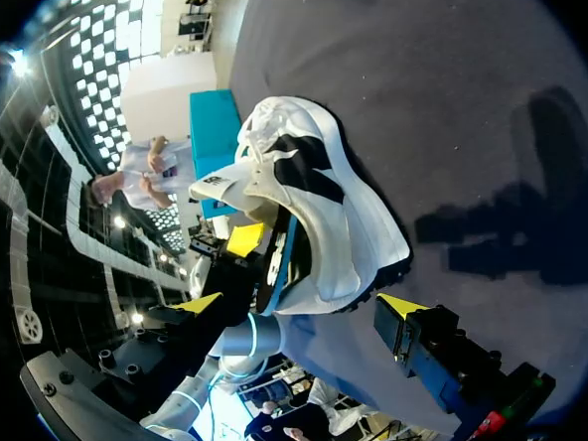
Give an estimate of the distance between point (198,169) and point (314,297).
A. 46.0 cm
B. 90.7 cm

A

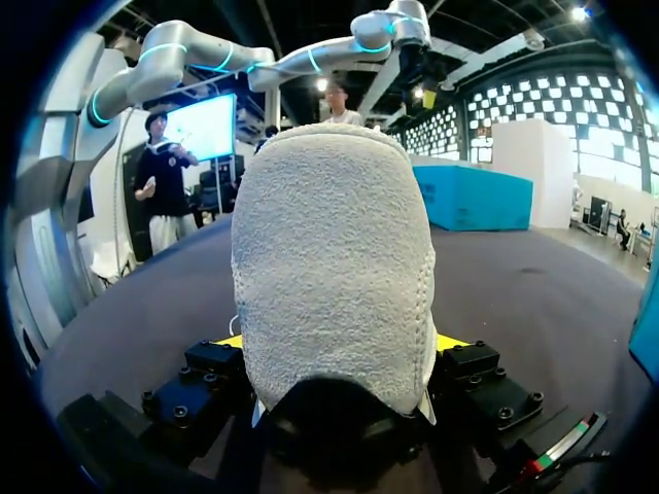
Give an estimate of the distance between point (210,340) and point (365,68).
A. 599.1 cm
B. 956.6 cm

A

